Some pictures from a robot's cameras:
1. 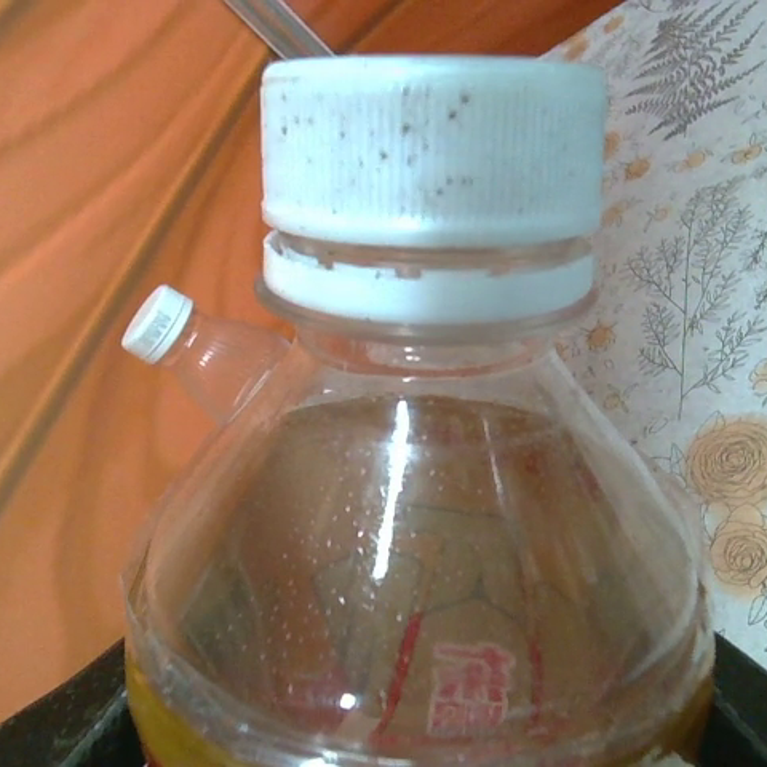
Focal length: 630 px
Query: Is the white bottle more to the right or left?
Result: Left.
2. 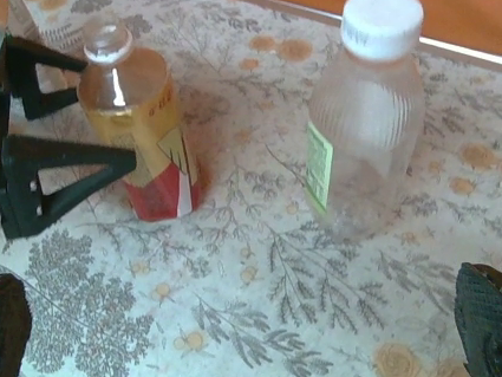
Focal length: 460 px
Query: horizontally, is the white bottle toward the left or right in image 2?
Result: Right.
